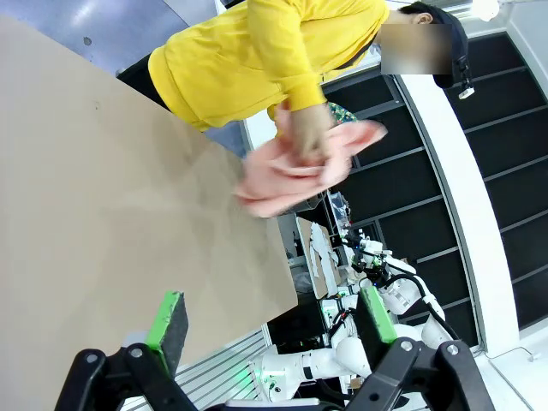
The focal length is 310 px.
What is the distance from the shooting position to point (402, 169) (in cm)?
448.3

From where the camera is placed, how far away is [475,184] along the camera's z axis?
150.63 inches

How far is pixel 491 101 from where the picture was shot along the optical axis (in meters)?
3.74

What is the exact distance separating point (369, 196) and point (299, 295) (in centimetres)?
300.8

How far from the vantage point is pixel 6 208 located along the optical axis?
0.29 m

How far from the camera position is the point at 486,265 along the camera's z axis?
3660 mm

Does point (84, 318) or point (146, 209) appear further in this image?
point (146, 209)

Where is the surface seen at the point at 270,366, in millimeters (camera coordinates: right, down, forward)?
(-13, 562, 1029)

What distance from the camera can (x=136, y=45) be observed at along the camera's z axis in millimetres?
2149

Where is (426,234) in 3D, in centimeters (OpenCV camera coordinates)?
(228.9, 35.4, 426.4)

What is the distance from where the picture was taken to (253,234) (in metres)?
1.03

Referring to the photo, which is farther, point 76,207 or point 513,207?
point 513,207

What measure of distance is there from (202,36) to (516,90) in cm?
511.2

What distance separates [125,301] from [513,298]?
488.3 cm

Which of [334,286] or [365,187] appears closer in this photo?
[334,286]

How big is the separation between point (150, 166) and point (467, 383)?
0.64m

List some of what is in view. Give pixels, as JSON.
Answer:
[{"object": "towel", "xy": [295, 167]}]

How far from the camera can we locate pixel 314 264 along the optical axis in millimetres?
2197
